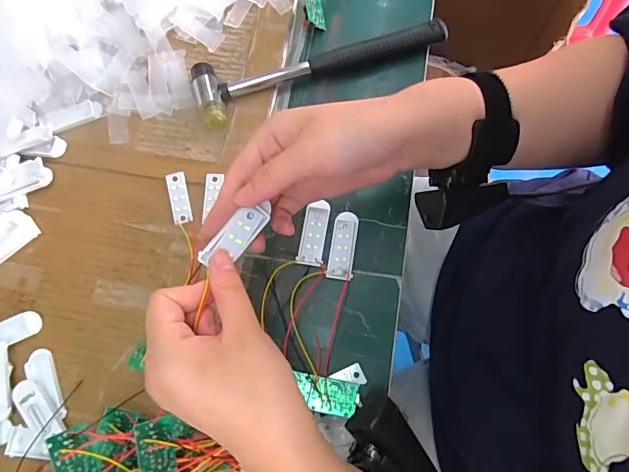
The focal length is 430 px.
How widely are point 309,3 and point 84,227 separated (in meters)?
0.295

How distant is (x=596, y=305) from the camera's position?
0.221 meters

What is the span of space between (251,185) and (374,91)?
20.6cm

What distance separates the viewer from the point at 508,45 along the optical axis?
3.103ft

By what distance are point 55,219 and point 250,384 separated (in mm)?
267

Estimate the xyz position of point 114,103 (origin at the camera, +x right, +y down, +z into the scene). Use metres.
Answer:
(-0.184, -0.121, 0.397)

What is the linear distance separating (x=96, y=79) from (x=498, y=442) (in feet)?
1.575

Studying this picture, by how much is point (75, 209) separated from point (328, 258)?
0.748 feet

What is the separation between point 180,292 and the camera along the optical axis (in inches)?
10.13

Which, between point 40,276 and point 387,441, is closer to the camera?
point 387,441

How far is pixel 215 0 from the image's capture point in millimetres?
428

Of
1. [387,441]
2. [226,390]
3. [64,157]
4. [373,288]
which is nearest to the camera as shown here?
[226,390]

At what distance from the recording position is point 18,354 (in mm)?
348

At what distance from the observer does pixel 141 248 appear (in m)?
0.372

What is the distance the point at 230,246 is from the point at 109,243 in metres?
0.155

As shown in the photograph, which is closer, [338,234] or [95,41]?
[338,234]

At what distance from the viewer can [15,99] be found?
1.276 feet

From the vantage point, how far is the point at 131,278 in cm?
36.5

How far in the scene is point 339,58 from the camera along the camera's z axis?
0.396 metres

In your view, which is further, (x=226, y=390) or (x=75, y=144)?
(x=75, y=144)

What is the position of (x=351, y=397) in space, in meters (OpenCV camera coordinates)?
(0.027, 0.120, 0.321)

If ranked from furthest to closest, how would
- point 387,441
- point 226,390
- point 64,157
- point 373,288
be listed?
point 64,157 > point 373,288 > point 387,441 > point 226,390

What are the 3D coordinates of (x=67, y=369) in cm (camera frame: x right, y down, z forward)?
(-19.8, 10.7, 34.6)
